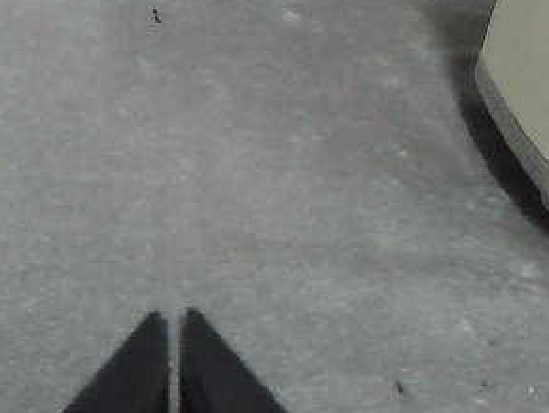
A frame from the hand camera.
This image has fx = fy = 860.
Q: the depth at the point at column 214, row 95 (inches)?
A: 16.0
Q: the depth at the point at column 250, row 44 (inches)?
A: 17.9
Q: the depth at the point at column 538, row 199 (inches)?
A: 14.9
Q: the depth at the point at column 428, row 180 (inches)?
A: 14.8
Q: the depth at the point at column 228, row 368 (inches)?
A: 4.1
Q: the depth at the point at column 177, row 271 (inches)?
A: 12.1
